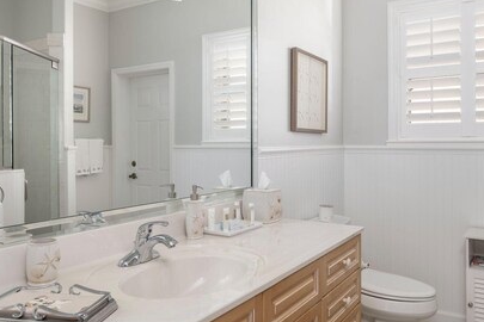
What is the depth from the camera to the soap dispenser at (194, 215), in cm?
177.1
